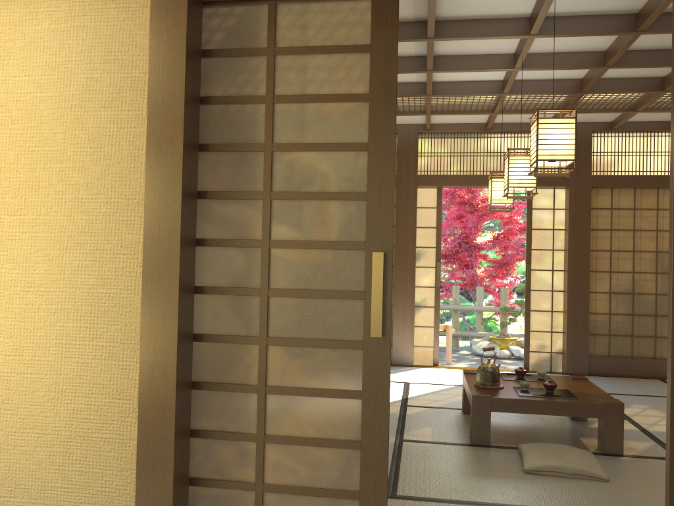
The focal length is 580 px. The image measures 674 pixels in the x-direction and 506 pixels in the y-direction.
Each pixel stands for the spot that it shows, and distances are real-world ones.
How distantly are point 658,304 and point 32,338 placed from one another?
678 cm

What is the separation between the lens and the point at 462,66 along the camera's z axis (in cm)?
494

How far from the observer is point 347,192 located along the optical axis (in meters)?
2.13

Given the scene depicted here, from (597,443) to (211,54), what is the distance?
12.2 feet

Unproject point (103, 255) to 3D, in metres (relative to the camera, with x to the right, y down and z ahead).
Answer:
(-0.86, 0.01, 2.13)

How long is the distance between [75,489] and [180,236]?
1.01 meters

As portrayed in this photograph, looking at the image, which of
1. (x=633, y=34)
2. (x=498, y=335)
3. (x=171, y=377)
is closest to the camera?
(x=171, y=377)

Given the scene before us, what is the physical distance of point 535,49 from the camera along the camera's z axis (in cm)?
478

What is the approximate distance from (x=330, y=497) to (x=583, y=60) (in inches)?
164

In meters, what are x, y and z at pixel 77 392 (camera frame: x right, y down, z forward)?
(-0.95, 0.51, 2.14)

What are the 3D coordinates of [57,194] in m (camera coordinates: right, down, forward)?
(-1.04, -0.22, 2.17)

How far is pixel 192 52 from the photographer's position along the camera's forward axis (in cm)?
210

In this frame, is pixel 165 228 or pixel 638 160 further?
pixel 638 160

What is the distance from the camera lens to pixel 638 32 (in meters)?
4.06

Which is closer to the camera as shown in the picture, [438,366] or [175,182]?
[175,182]

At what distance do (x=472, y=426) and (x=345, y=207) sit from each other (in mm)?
2535

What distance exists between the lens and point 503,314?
9.70 meters

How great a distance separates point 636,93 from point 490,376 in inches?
129

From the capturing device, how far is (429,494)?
3172 mm

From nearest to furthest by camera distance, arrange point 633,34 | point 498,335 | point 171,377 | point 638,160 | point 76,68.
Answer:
point 171,377 → point 76,68 → point 633,34 → point 638,160 → point 498,335

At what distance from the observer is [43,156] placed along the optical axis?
2178 mm

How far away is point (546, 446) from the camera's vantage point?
12.5 ft

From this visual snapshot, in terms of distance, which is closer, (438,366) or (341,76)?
(341,76)
